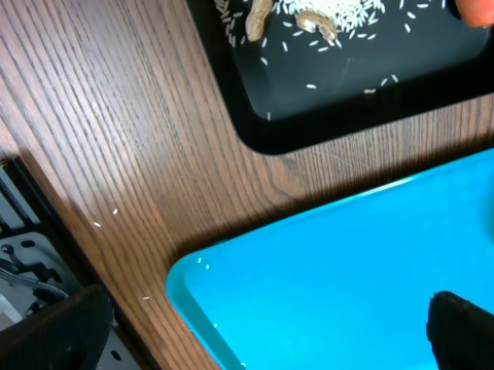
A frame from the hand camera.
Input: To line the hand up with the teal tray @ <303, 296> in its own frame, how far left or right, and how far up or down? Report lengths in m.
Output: Right 0.03 m, then down 0.17 m
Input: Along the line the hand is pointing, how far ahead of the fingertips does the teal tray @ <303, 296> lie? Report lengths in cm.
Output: 18 cm
